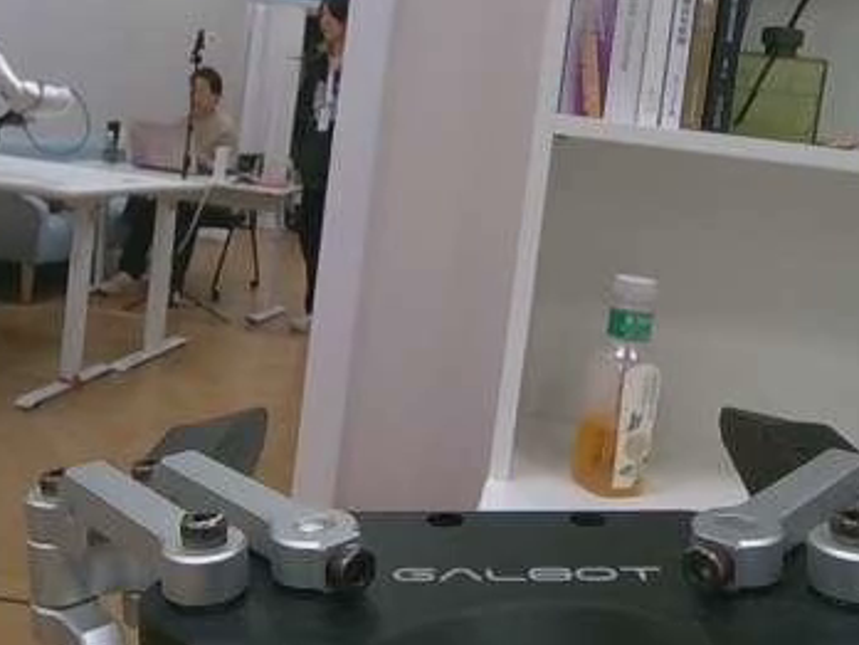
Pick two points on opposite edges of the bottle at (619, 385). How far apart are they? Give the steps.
Physical size ≈ 6.8 cm
Opposite edges: (585, 380), (658, 392)
Size in the image = √((658 - 585)² + (392 - 380)²) = 74 px
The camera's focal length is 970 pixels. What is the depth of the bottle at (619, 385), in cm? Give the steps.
Distance = focal length × physical size / size in the image = 970 × 6.8 / 74 = 89.1 cm
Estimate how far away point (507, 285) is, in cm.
114.5
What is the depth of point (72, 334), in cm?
338.1
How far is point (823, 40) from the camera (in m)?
1.072
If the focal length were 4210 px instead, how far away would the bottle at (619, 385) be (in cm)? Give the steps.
Distance = focal length × physical size / size in the image = 4210 × 6.8 / 74 = 386.9 cm
